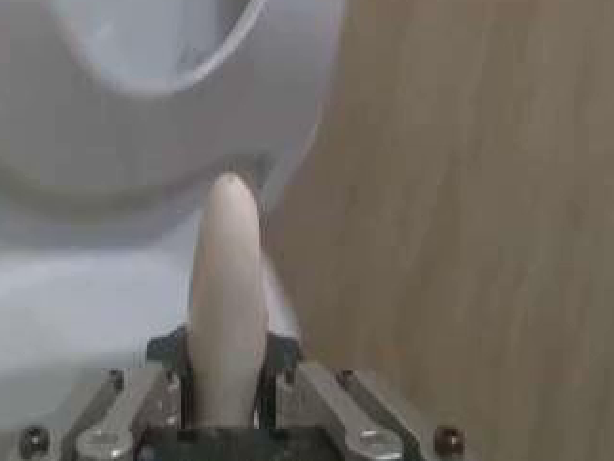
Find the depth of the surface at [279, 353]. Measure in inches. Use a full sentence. The depth of the surface at [279, 353] is 7.0 in.
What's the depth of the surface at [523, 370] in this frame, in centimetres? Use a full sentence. Looking through the camera, the surface at [523, 370] is about 73.3 cm away.
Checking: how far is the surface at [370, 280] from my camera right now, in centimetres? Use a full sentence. From where the picture was taken, the surface at [370, 280] is about 84.8 cm away.
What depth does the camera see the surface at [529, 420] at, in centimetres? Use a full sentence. Relative to the camera, the surface at [529, 420] sits at a depth of 73.2 cm.
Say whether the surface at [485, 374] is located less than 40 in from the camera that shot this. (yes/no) Yes
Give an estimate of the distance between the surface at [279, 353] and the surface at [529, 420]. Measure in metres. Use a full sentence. The distance from the surface at [279, 353] to the surface at [529, 420] is 0.617 m.
